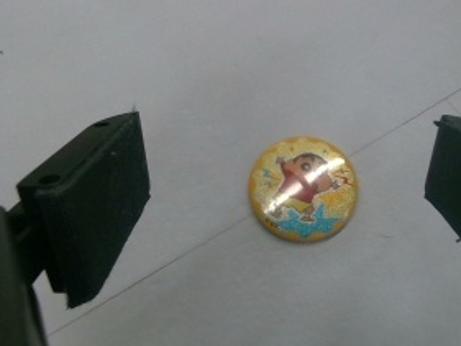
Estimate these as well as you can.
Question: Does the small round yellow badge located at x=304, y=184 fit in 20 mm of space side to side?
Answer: nope

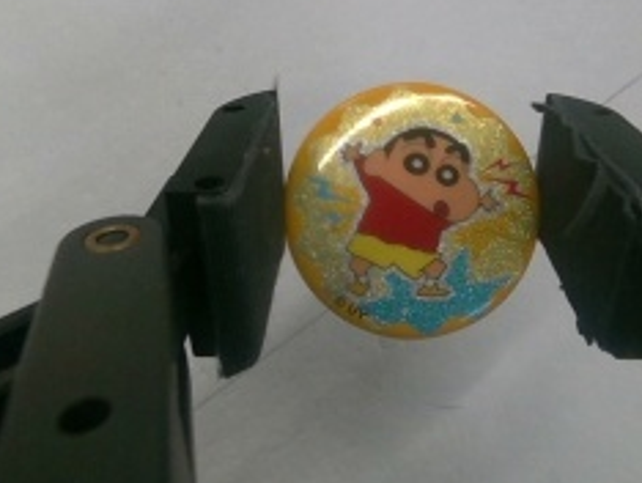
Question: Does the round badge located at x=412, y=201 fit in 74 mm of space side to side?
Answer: yep

